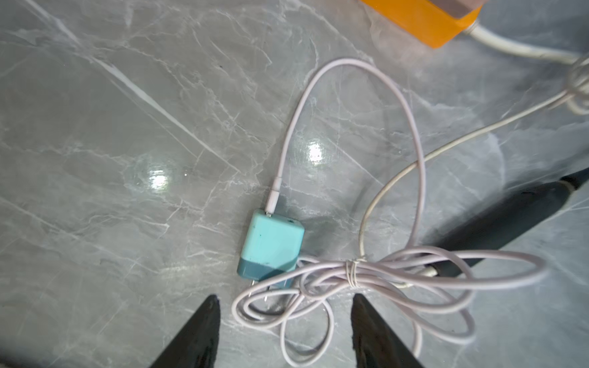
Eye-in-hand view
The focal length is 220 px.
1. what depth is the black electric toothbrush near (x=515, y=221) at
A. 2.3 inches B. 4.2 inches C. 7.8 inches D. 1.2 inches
C. 7.8 inches
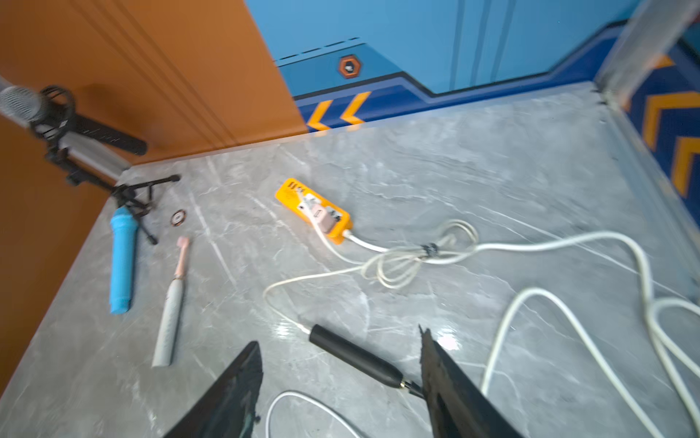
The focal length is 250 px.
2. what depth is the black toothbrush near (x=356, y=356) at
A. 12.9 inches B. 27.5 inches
A. 12.9 inches
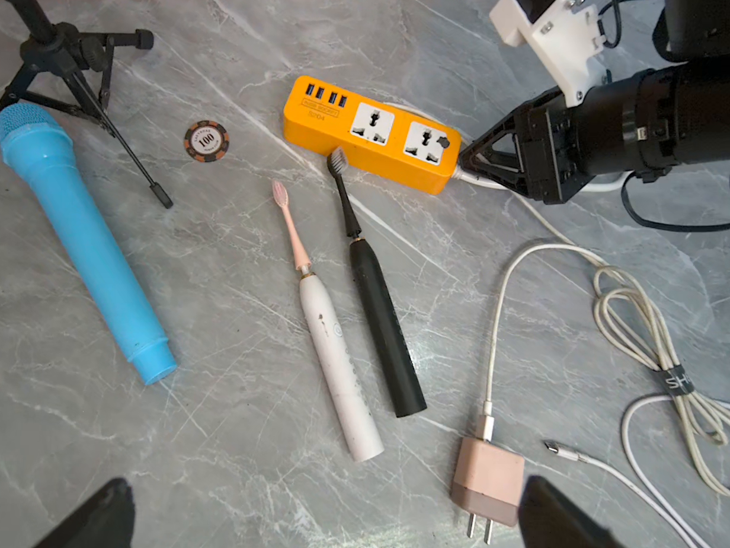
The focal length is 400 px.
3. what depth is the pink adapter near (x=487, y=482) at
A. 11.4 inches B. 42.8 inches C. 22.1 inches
A. 11.4 inches
